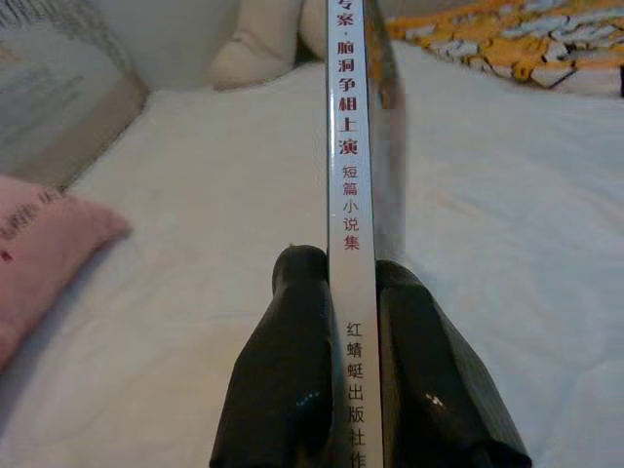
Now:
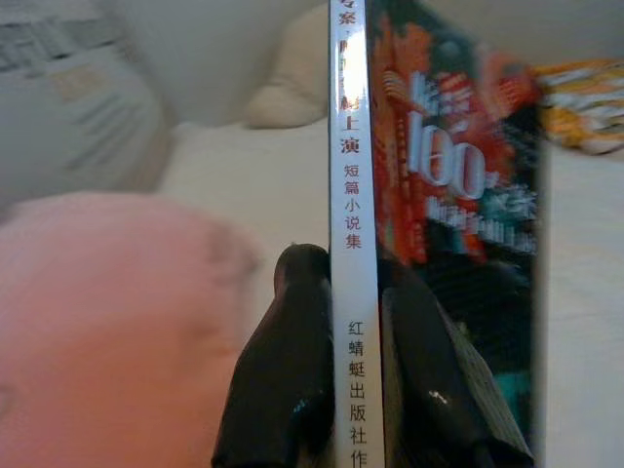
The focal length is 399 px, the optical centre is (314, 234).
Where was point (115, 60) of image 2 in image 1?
[56, 33]
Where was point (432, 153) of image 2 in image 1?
out of view
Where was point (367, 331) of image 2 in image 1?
moved
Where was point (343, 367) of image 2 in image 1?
moved
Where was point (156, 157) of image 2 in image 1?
[101, 128]
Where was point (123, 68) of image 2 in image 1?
[67, 40]
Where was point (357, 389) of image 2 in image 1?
moved
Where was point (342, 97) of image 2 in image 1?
moved
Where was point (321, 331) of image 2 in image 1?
on the gripper
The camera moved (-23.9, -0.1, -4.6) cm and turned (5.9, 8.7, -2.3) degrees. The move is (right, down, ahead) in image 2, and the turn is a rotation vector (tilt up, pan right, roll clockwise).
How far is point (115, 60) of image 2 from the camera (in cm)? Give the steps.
Same point in image 1: (56, 33)
Lens distortion: small
Corrected for the turn = (56, 33) rotated by (-5.9, -8.7, 2.3) degrees = (-15, 51)
Shift in x = -15 - 115 = -130 px
Pixels from centre = -15 - 314 = -329 px
Depth = (focal length * move right - pixels from centre * move ahead) / shift = (399 * (-23.9) - (-329) * (-4.6)) / (-130) = (-9536.1 - 1513.4) / (-130) = -11049.5 / (-130) = 85.0 cm
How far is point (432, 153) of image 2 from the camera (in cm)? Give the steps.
Same point in image 1: out of view, so can't triangulate
Depth ~ 14.6 cm
